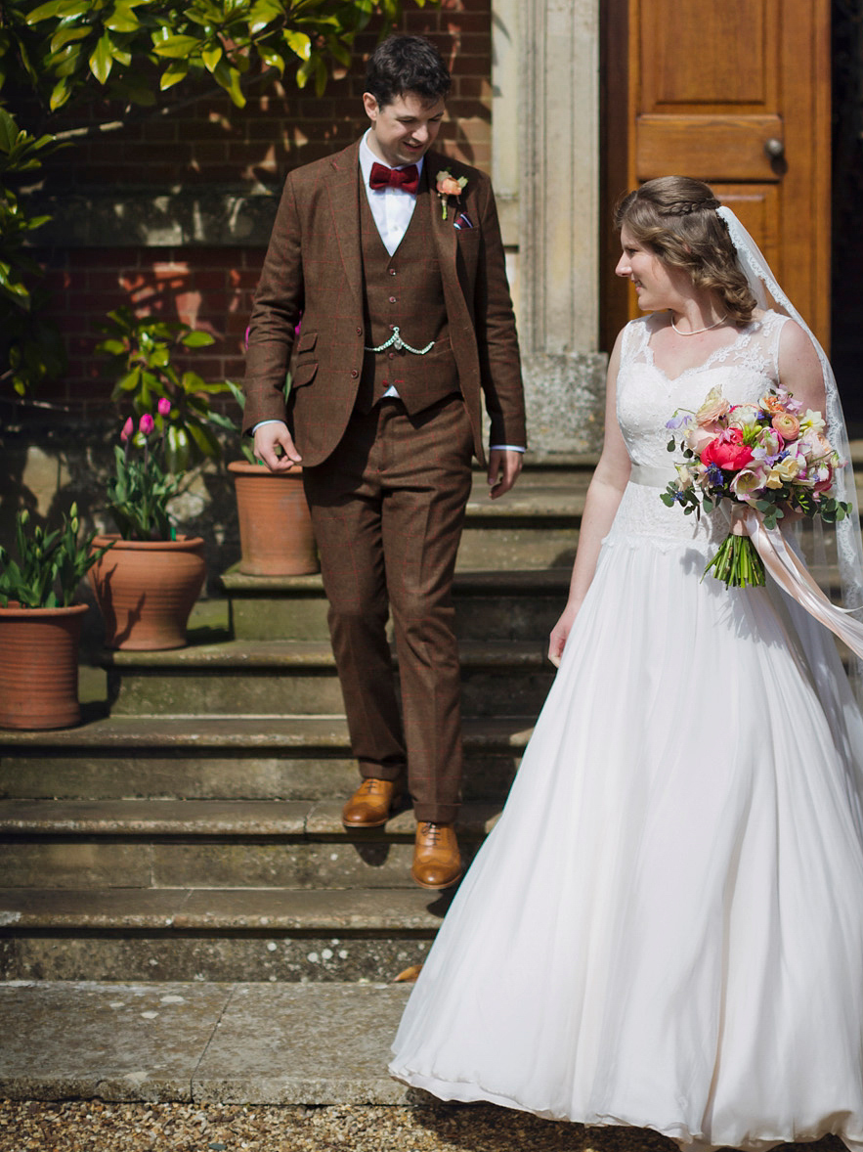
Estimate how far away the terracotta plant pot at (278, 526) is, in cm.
478.5
